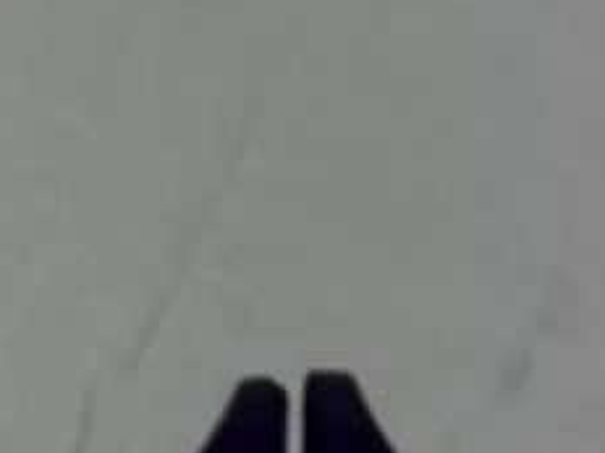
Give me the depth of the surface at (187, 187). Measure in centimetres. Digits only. 34.7
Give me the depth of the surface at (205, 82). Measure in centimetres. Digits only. 38.1
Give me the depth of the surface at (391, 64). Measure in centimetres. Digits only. 41.4
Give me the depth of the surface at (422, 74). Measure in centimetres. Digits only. 41.6
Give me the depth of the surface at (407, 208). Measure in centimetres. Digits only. 36.5
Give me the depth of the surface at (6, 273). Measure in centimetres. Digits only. 30.8
